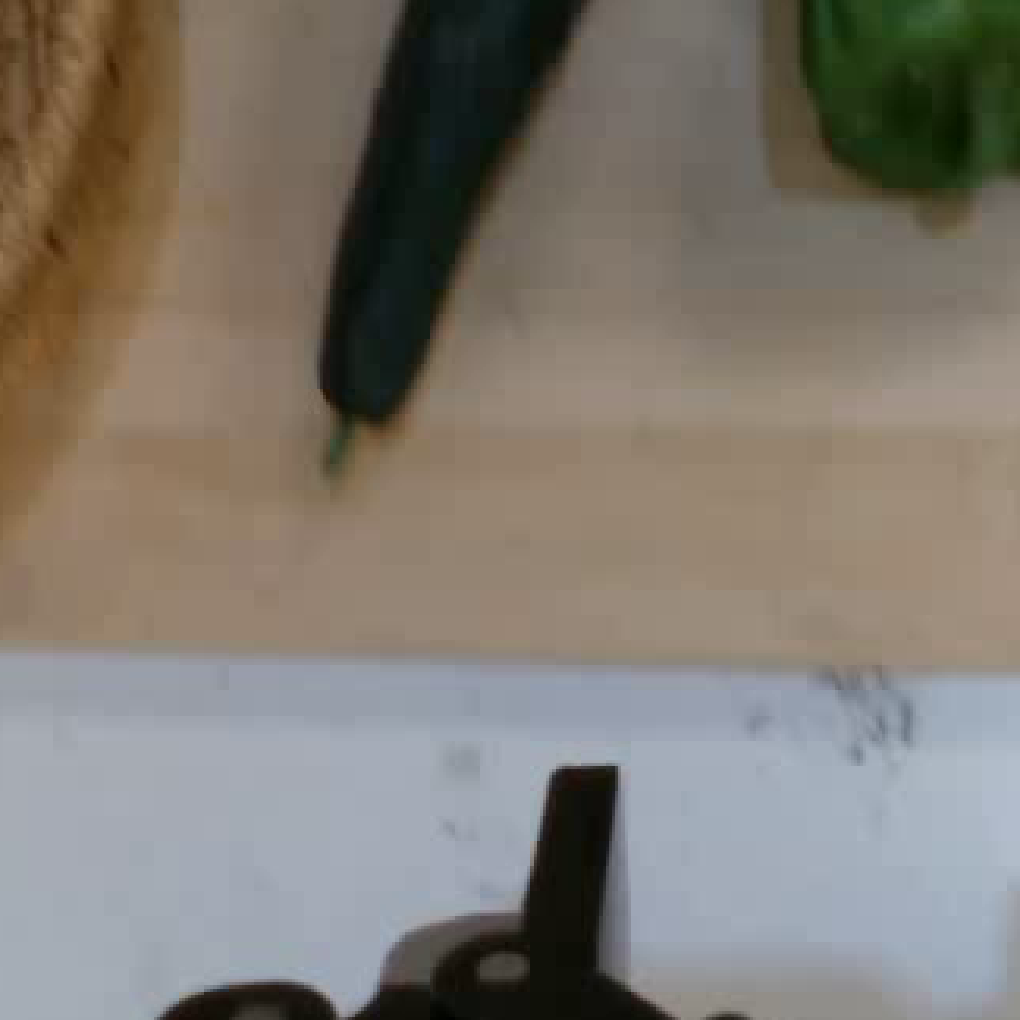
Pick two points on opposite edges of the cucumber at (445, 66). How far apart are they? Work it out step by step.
Real size ≈ 2.9 cm
Edge pixels: (392, 49), (536, 95)
Size in the image = sqrt((536 - 392)^2 + (95 - 49)^2) = 151 px
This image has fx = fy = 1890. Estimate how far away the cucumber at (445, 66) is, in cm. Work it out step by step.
Distance = focal length * real size / size in the image = 1890 * 2.9 / 151 = 36.3 cm
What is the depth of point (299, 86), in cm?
40.0
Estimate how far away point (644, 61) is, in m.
0.390
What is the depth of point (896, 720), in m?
0.378
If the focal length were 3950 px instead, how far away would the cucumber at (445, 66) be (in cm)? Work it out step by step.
Distance = focal length * real size / size in the image = 3950 * 2.9 / 151 = 75.9 cm
